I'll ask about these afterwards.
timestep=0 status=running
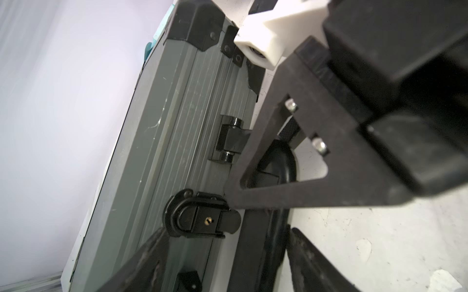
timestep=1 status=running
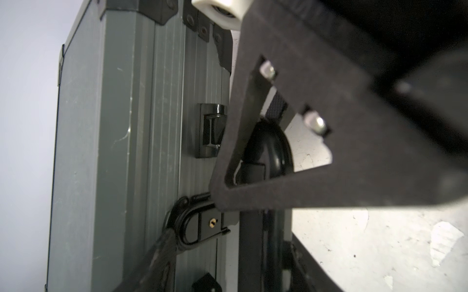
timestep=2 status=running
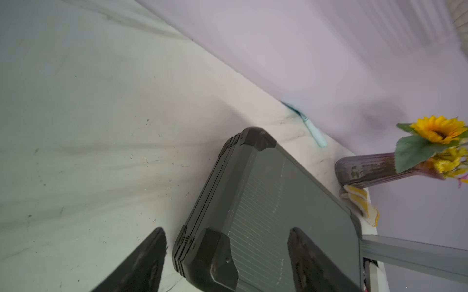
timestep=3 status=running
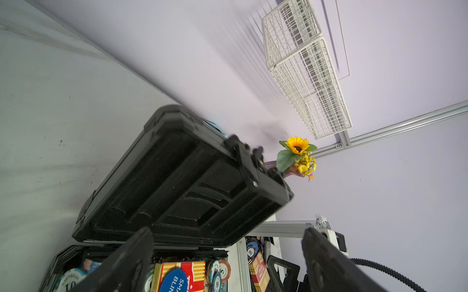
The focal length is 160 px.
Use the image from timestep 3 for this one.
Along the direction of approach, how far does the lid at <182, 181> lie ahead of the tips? 0.095 meters
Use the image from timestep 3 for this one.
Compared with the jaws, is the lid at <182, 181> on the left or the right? left
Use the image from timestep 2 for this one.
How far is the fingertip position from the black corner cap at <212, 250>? 0.096 meters
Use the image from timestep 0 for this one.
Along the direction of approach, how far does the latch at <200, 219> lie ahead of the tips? 0.019 meters
